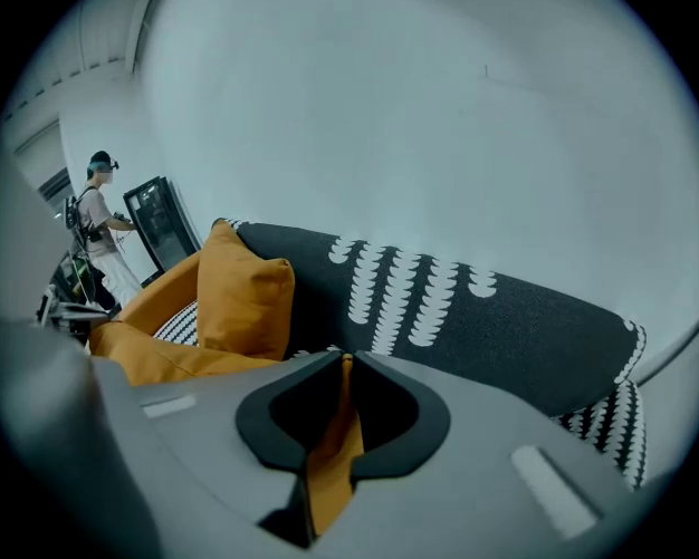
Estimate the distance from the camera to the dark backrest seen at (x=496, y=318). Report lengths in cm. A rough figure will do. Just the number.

22

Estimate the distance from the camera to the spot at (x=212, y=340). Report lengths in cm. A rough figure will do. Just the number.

28

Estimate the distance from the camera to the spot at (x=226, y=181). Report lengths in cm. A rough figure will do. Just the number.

50

